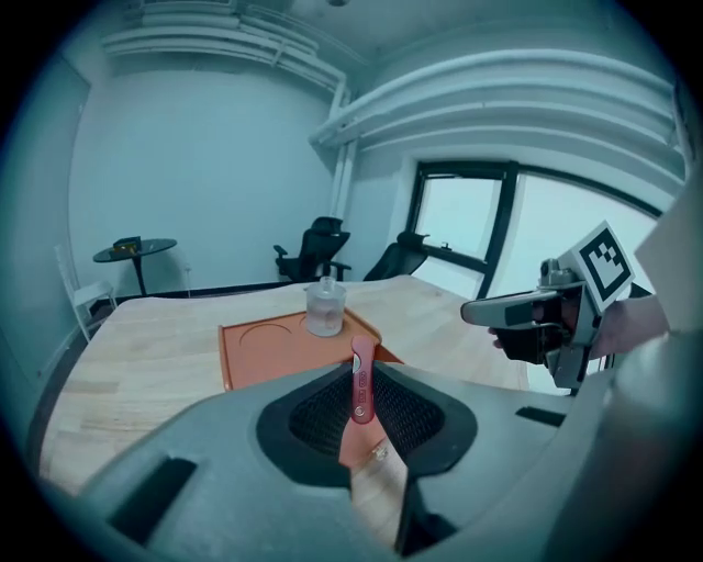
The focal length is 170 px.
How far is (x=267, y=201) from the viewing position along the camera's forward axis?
1696 mm

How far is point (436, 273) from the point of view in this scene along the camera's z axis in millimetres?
1551

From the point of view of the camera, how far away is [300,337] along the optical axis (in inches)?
10.12

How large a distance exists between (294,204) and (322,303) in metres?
2.065

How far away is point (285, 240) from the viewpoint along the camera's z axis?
200.2cm

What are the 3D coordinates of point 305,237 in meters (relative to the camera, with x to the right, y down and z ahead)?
(-0.424, -0.370, 1.346)

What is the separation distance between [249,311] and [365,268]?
1536 mm

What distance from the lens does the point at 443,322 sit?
536 mm

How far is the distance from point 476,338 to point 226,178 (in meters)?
2.343

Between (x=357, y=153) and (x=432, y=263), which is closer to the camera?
(x=432, y=263)

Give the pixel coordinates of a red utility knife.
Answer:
(361, 380)

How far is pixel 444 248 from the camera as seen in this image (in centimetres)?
147.8

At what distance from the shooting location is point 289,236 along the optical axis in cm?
201.1

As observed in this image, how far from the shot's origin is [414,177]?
5.003 feet

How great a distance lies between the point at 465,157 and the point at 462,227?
0.648m

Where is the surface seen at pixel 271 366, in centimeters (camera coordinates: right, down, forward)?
(-11.0, 11.1, 19.0)

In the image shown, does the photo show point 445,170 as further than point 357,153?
No

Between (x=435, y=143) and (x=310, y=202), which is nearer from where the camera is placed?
(x=435, y=143)
